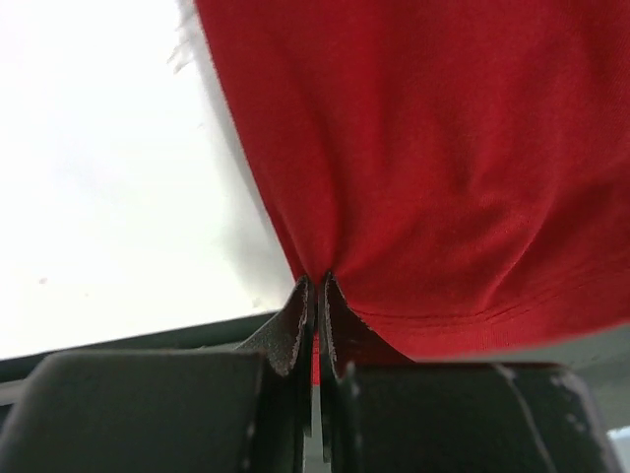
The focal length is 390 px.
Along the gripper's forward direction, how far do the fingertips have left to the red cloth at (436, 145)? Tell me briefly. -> 0.9 inches in the pointing direction.
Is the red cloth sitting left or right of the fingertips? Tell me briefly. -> Right, I think.
